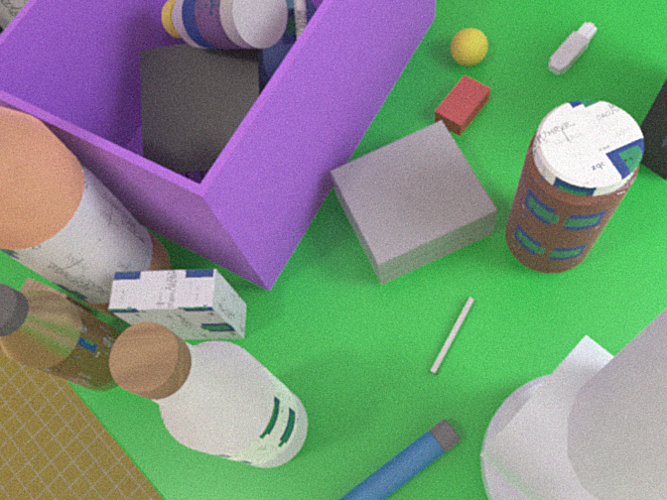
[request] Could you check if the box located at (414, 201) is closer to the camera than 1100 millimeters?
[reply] Yes
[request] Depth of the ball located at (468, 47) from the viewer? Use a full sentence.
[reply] The camera is separated from the ball located at (468, 47) by 546 millimeters.
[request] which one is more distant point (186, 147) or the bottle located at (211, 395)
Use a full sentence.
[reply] Measured from the camera, the farther of point (186, 147) and the bottle located at (211, 395) is point (186, 147).
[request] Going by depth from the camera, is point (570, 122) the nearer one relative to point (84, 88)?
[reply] Yes
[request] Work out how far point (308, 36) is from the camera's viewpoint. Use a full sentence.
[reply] From where the picture was taken, point (308, 36) is about 393 millimeters away.
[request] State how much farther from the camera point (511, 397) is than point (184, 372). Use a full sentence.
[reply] The difference in camera distance, point (511, 397) minus point (184, 372), is 160 millimeters.
